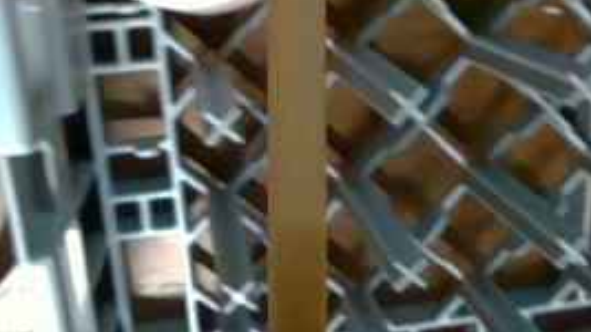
- What is the true 3D distance from the spot at pixel column 23, row 195 to the spot at pixel column 490, row 100 in cm? Tell me briefly.
- Close to 19.5cm.
- depth of the spot at pixel column 184, row 240
Use cm. Tell me briefly.
- 28.5cm from the camera.
- What is the distance between the camera and the spot at pixel column 585, row 131 in cm? Tell me briefly.
- Maybe 30.2cm.
